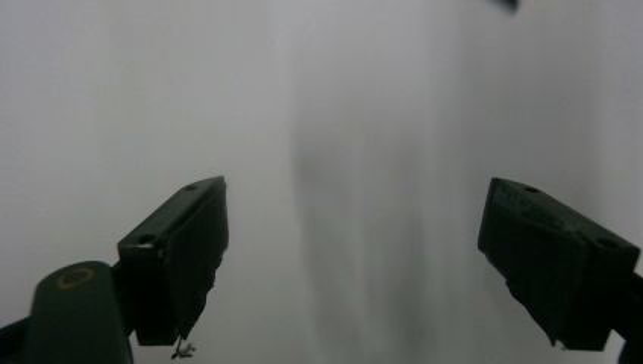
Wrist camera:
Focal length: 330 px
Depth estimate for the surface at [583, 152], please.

129 mm.

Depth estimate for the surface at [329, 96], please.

138 mm.

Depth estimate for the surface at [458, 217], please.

138 mm.

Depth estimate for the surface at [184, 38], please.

143 mm.

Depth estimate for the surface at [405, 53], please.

133 mm.

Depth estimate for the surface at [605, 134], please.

127 mm.

